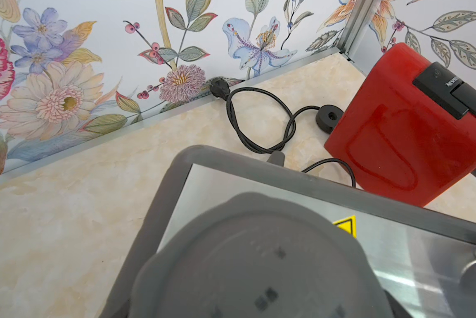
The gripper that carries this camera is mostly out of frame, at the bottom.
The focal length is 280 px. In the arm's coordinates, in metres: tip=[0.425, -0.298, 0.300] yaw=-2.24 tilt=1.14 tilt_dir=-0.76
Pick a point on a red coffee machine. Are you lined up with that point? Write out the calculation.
Red coffee machine: at (421, 131)
Going straight down, the gripper lands at: (262, 307)
Offset right in the picture ≈ 0.247 m
Offset up in the picture ≈ 0.230 m
Picture right, in the arm's axes = (cos(yaw), sin(yaw)) = (cos(-2.24), sin(-2.24)) = (-0.620, -0.784)
Picture up, in the arm's axes = (-sin(yaw), cos(yaw)) = (0.784, -0.620)
Move = offset right × picture right + offset up × picture up = 0.247 × (-0.620, -0.784) + 0.230 × (0.784, -0.620) = (0.027, -0.336) m
Target = tip + move = (0.425, -0.298) + (0.027, -0.336) = (0.452, -0.634) m
Distance to move = √(0.027² + (-0.336)²) = 0.337 m
Lined up (within 0.02 m)? 0.337 ≥ 0.02, so no
